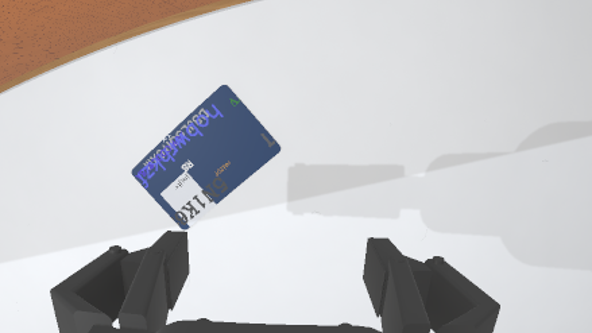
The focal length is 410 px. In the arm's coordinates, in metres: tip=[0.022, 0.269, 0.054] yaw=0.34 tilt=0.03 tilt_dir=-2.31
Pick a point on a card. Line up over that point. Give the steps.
Card: pixel (205, 158)
Going straight down, the gripper lands at: (283, 190)
Offset right in the image ≈ -0.048 m
Offset up in the image ≈ 0.019 m
Image right, in the arm's axes = (cos(yaw), sin(yaw)) = (cos(0.34), sin(0.34)) = (0.943, 0.333)
Image up, in the arm's axes = (-sin(yaw), cos(yaw)) = (-0.333, 0.943)
Move = offset right × image right + offset up × image up = -0.048 × (0.943, 0.333) + 0.019 × (-0.333, 0.943) = (-0.052, 0.002) m
Goal = tip + move = (0.022, 0.269) + (-0.052, 0.002) = (-0.030, 0.271) m
Distance to move = √((-0.052)² + 0.002²) = 0.052 m
Already lined up (within 0.02 m)? 0.052 ≥ 0.02, so no
